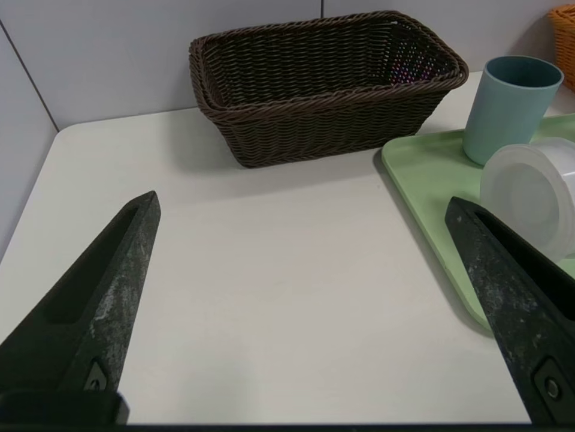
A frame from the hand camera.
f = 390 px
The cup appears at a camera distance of 381 millimetres.
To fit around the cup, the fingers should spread 70 millimetres.
